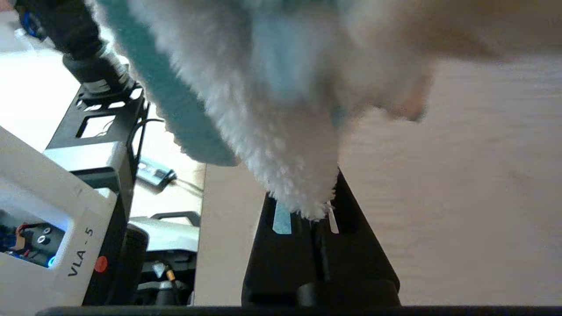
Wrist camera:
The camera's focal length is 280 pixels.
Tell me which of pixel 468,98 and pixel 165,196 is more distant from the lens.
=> pixel 165,196
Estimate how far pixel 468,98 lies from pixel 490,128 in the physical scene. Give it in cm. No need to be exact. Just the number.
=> 5
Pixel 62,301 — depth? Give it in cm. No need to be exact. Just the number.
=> 31
